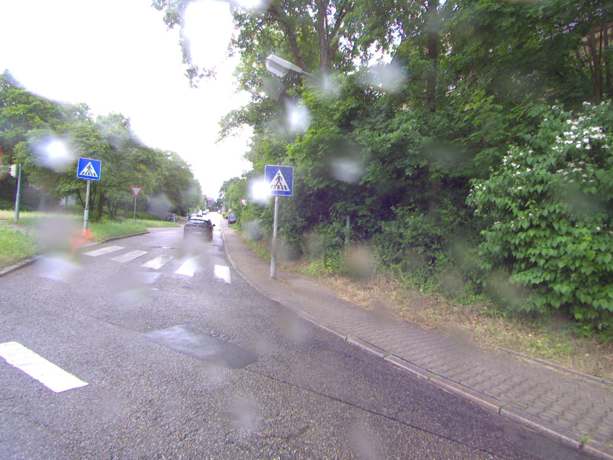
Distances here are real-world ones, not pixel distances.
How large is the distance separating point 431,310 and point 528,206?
2723 millimetres

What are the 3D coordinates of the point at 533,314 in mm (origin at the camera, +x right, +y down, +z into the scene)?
(3972, 1420, 6443)

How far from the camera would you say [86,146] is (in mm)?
17907

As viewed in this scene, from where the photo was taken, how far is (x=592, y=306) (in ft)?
18.2

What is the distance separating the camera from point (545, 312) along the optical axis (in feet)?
19.3

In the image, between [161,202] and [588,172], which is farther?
[161,202]

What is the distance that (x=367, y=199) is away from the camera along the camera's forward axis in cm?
1036

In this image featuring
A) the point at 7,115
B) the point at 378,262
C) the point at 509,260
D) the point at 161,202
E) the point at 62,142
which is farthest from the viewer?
the point at 161,202

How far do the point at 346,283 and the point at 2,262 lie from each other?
7444 mm

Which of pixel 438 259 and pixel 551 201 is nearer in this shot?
pixel 551 201

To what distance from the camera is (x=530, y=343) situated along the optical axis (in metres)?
5.65

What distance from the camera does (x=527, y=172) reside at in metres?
5.90

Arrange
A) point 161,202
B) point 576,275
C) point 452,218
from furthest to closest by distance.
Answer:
point 161,202, point 452,218, point 576,275

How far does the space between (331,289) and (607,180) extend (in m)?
6.18

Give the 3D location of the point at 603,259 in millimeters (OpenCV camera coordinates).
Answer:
(4057, 390, 5030)

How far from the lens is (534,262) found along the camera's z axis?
5.78m

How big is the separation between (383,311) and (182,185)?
2607 inches

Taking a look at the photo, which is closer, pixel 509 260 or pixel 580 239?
pixel 580 239

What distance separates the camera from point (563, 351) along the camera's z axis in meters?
5.35

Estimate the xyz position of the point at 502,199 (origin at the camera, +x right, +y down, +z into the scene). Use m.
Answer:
(3.18, -0.47, 6.04)

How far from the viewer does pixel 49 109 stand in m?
38.0

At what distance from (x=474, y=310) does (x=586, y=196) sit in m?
2.75

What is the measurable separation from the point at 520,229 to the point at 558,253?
2.46 feet
